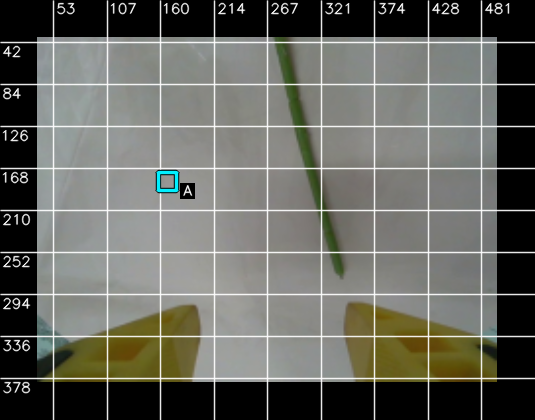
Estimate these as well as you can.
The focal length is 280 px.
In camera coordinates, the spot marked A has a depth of 18.5cm.
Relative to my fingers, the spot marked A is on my left.
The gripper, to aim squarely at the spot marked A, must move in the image up.
